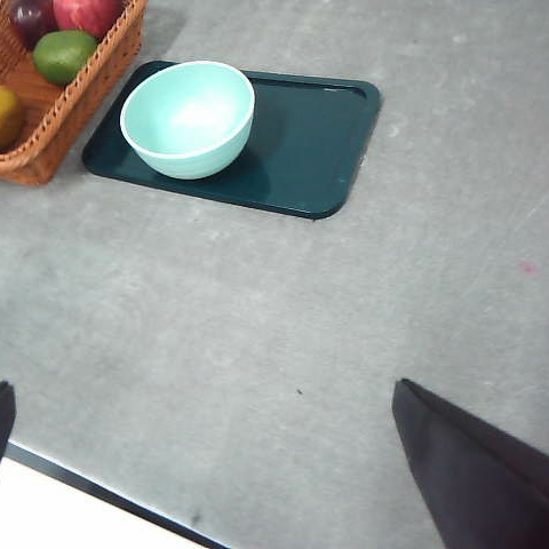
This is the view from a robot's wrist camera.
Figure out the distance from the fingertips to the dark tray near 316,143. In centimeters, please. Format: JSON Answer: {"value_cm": 39.5}
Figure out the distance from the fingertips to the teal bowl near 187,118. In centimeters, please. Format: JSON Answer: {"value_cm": 42.2}
